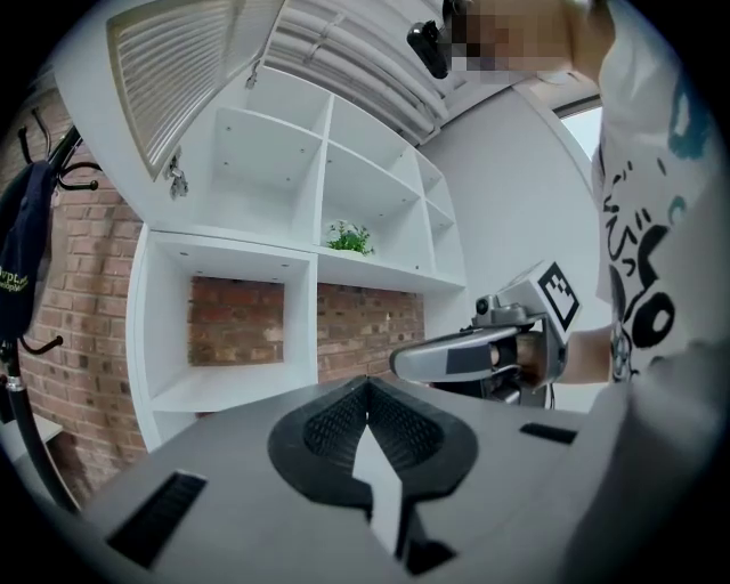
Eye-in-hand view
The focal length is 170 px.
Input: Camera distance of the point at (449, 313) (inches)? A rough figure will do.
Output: About 31in.
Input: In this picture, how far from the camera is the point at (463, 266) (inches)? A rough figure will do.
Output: Roughly 29in from the viewpoint.
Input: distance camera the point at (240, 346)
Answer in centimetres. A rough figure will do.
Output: Estimated at 44cm.
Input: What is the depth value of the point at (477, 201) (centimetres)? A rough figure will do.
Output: 98cm.
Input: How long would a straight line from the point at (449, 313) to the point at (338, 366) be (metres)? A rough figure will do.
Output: roughly 0.57m
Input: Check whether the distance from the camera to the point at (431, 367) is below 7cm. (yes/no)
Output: No.
